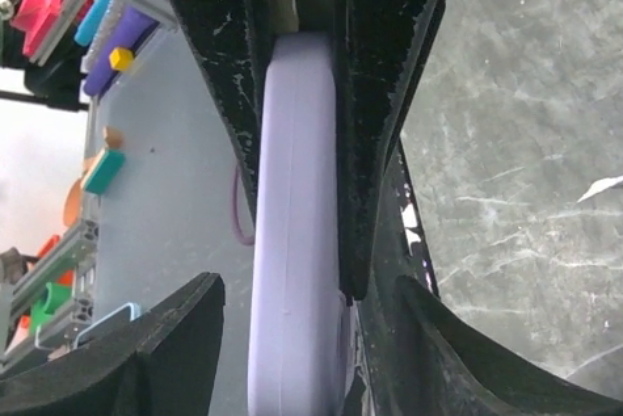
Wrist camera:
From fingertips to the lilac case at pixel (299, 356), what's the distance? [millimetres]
64

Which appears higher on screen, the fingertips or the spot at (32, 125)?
the spot at (32, 125)

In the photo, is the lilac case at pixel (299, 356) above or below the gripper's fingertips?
below

